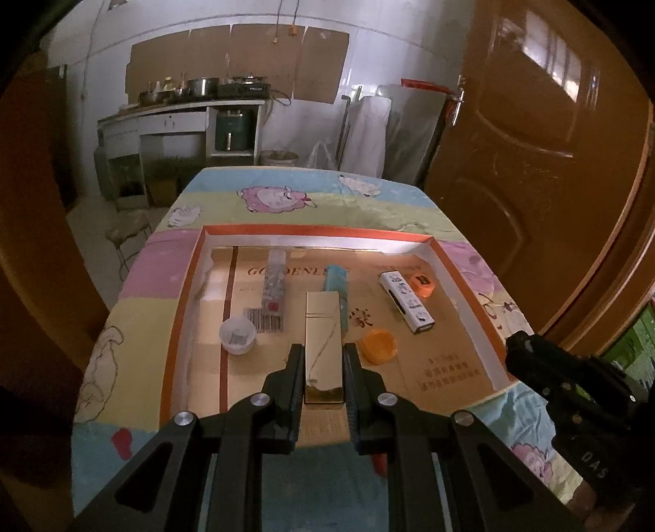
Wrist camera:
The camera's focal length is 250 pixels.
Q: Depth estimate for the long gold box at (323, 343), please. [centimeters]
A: 12 cm or so.
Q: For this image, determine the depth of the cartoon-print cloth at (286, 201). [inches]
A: Looks like 16 in.
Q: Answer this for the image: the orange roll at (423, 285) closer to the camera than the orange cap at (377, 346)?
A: nope
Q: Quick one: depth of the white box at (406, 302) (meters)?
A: Maybe 0.25 m.
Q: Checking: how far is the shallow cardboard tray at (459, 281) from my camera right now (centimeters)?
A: 28 cm.
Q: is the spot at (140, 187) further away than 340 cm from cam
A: nope
